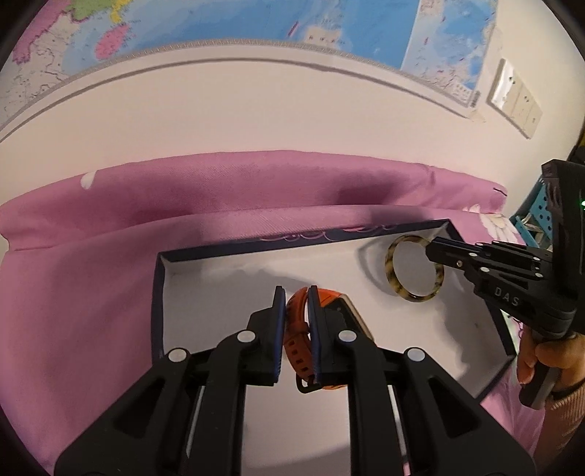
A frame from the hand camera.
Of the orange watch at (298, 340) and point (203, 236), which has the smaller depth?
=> orange watch at (298, 340)
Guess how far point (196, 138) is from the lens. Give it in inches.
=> 7.4
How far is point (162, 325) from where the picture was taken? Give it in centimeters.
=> 12.0
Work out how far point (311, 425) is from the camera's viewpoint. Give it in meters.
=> 0.109
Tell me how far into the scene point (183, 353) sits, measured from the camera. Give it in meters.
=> 0.063
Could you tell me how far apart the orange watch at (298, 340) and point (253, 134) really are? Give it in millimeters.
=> 186
